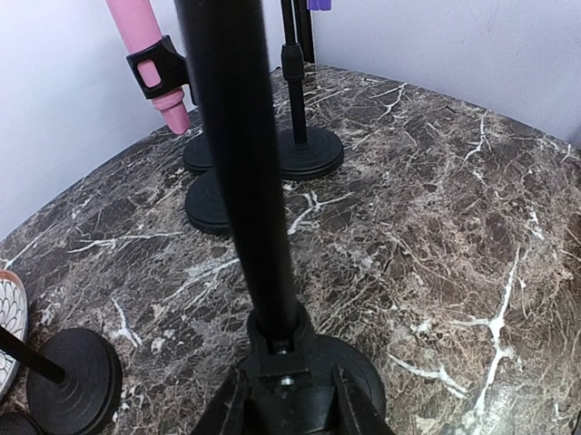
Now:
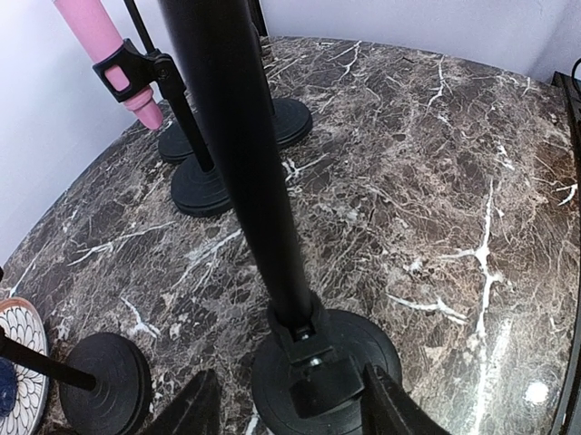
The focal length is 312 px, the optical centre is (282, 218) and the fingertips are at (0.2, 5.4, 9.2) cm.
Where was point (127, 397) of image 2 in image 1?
[93, 399]
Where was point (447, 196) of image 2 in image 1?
[469, 257]
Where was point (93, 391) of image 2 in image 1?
[60, 384]
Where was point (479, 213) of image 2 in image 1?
[501, 281]
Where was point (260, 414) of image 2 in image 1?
out of view
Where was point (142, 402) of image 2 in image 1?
[107, 409]
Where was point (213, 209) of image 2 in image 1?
[224, 229]
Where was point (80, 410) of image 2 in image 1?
[42, 400]
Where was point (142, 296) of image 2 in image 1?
[132, 302]
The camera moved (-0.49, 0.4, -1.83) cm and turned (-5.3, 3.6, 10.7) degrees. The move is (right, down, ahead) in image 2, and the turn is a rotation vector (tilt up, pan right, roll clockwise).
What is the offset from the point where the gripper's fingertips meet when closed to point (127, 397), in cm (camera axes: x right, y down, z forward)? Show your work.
In image 1: (93, 399)
Lens distortion: too large to triangulate
Depth by eye: about 21.3 cm
Right of the camera: about -13.3 cm
Down from the camera: about 15.3 cm
Offset = (right, down, depth) - fingertips = (-13.3, 15.3, 21.3) - (0.2, 5.4, 9.2) = (-13.5, 9.9, 12.1) cm
If I closed now, would that point be between the fingertips? no
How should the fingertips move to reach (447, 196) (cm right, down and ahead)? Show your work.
In image 1: (469, 257)
Lens distortion: too large to triangulate
Depth by eye: about 29.0 cm
Right of the camera: about 16.9 cm
Down from the camera: about -2.3 cm
Offset = (right, down, depth) - fingertips = (16.9, -2.3, 29.0) - (0.2, 5.4, 9.2) = (16.7, -7.7, 19.8) cm
If I closed now, would that point be between the fingertips? no
